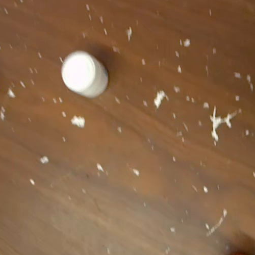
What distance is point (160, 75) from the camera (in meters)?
0.334

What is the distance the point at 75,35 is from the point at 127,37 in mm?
59

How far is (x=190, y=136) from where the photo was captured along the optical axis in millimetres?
320

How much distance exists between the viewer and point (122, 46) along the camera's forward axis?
1.139 ft

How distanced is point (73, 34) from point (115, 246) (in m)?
0.204

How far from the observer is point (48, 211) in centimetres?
35.0

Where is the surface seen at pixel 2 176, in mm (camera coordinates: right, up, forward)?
(-129, -46, 369)

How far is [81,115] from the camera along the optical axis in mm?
352

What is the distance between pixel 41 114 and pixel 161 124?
0.128 meters

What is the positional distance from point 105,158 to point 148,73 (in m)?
0.089

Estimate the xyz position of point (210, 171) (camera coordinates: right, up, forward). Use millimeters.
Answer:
(76, -36, 312)

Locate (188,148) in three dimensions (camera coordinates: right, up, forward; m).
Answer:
(0.058, -0.016, 0.319)

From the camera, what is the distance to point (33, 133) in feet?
1.196

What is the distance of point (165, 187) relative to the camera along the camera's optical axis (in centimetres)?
32.1

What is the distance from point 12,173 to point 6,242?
6.2 centimetres

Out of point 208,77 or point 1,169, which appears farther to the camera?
point 1,169

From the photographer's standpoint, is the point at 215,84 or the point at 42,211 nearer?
the point at 215,84

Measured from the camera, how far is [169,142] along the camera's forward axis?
1.065 ft

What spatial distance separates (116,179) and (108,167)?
0.042ft

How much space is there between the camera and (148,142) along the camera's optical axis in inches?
13.01

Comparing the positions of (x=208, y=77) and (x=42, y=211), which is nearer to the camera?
(x=208, y=77)
